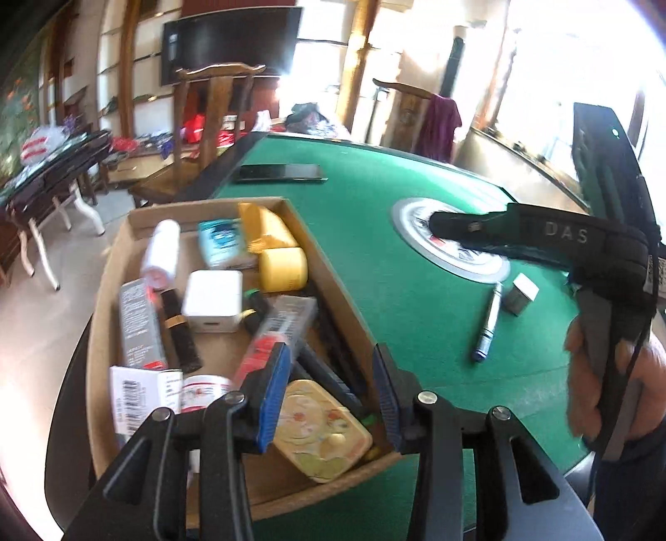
The surface at (162,100) — depth? [inches] -> 62.4 inches.
Estimate the real-world distance between the surface at (457,402) and the surface at (307,307). [inches] -> 6.1 inches.
Compared with the surface at (501,468), is the surface at (229,372) farther from the camera? -> Yes.
Depth to the surface at (457,402), please. [inches] -> 7.3 inches.
Where along the depth axis is the surface at (363,274), counting from the camera? [inches] -> 11.1 inches.
I'd like to know the distance between the surface at (229,372) and the surface at (501,468). [inches] -> 6.9 inches.
